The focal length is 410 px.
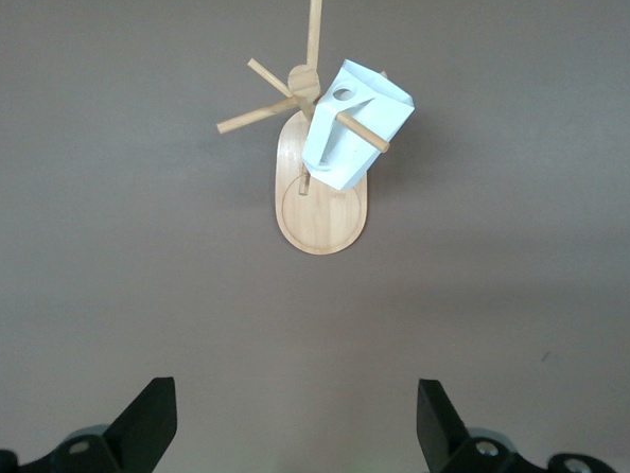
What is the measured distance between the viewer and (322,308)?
65.2 cm

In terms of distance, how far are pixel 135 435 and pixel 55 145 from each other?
0.67 m

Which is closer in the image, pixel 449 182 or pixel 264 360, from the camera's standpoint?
pixel 449 182

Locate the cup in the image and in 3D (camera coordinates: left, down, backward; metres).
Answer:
[347, 139], at (-0.030, -0.088, -0.376)

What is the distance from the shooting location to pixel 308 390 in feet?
2.20

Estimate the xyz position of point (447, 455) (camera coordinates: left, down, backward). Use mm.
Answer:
(-38, 62, -114)

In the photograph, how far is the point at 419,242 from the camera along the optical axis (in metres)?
0.63

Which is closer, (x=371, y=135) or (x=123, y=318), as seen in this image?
(x=371, y=135)

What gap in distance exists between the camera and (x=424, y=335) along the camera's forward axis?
645mm

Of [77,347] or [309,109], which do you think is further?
[77,347]

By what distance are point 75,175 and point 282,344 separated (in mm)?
422

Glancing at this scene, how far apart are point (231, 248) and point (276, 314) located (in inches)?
4.98

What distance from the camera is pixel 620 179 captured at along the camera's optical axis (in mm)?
596

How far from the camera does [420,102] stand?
23.77 inches

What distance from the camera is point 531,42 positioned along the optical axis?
1.912 feet

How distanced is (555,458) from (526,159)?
23.23 inches

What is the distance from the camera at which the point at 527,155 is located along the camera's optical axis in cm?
60.1

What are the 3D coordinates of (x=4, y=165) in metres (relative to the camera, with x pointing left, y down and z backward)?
(0.491, -0.111, -0.658)
